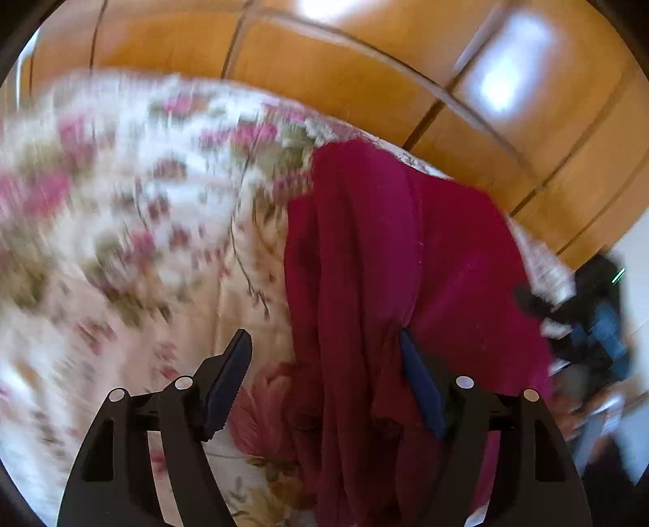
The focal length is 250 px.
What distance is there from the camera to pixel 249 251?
0.16m

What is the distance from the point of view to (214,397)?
0.07 m

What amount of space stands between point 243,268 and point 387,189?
0.328 feet

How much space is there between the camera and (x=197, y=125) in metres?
0.20

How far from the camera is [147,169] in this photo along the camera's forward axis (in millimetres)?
153

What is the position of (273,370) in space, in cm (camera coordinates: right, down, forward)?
(-2.6, 5.1, 12.0)

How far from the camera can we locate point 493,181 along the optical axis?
478 mm

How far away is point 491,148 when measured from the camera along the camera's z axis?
412 millimetres

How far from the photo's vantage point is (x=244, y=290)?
0.14m

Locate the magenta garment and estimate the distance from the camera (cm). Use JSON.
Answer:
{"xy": [365, 283], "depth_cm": 11.8}

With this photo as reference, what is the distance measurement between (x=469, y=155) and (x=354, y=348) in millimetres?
536

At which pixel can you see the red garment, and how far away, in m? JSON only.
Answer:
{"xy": [365, 264], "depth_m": 0.121}

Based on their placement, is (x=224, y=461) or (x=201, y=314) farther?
(x=201, y=314)

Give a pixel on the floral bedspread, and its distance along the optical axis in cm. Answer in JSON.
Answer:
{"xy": [121, 243], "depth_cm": 11.7}

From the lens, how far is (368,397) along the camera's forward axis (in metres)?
0.10

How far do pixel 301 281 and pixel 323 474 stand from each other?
0.11 meters

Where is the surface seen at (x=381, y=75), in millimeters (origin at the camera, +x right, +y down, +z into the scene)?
(103, -345, 334)

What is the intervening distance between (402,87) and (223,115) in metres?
0.32

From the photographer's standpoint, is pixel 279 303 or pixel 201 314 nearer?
pixel 201 314
